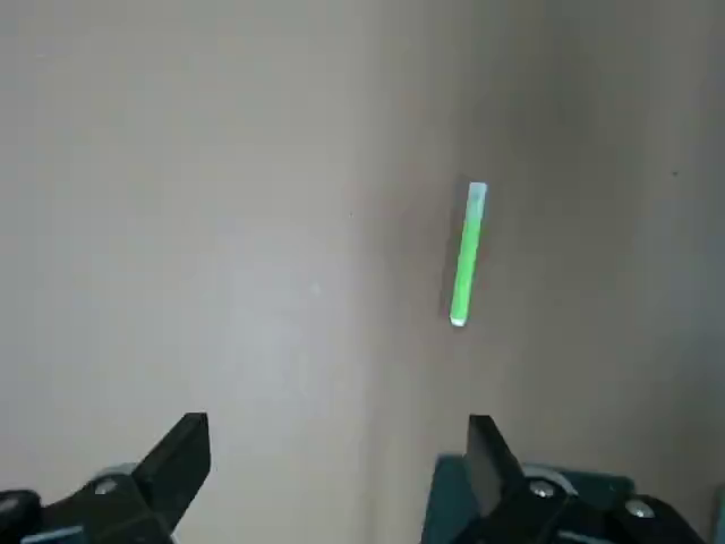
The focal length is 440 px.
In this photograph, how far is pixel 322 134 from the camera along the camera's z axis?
39.7 centimetres

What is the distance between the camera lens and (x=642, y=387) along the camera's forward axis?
1.424 ft

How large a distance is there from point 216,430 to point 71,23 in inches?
15.72

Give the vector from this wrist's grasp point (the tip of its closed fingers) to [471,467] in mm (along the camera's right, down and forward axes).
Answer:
(40, 6, -25)

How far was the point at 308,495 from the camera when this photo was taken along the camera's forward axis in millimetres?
459

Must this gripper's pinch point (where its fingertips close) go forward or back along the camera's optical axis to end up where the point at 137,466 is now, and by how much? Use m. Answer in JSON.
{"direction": "back", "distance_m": 0.049}

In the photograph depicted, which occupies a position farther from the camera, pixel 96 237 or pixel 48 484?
pixel 48 484

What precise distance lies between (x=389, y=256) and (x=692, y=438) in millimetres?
361

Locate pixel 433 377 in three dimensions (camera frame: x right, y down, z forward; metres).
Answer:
(0.068, 0.099, 0.436)

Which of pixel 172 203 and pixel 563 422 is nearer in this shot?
pixel 172 203

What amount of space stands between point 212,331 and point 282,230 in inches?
4.81

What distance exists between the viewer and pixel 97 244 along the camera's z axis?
0.416 meters

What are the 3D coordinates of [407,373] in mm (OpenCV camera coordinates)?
(42, 94, 435)

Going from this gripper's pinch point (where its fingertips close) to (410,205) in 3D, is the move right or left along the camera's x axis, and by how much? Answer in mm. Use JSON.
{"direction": "right", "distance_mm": 51}

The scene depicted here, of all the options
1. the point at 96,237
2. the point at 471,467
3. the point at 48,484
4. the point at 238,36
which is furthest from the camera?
the point at 48,484

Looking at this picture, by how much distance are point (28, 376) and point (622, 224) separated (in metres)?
0.599

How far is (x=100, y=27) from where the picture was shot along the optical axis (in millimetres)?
384

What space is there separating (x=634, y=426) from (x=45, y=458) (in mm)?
608

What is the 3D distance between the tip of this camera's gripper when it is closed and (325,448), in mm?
320

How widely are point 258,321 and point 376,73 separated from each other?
254 millimetres

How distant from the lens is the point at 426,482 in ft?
1.493

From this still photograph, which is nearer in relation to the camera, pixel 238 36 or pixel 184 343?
pixel 238 36

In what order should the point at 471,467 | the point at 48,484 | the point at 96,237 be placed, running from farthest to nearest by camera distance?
the point at 48,484 → the point at 96,237 → the point at 471,467

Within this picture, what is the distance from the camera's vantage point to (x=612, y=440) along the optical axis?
444 millimetres

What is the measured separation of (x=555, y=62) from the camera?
1.259 feet

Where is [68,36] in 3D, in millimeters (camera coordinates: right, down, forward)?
(-261, -213, 385)

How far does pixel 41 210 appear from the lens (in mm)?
411
